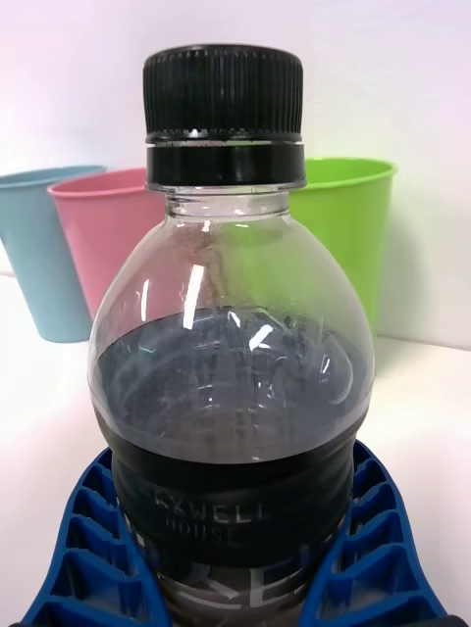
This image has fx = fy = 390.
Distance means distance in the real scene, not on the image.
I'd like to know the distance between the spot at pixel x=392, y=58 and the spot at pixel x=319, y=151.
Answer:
10.5 centimetres
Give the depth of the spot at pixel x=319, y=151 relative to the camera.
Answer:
42.3 centimetres
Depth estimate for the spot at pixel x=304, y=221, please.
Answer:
29.3 centimetres
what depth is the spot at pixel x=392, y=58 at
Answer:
35.6 centimetres
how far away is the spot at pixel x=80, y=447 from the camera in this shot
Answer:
36.6 centimetres
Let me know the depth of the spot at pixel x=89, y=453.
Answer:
35.9 centimetres
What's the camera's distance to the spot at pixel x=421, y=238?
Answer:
41.4 centimetres
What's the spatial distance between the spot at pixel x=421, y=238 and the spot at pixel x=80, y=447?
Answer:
41.0 centimetres
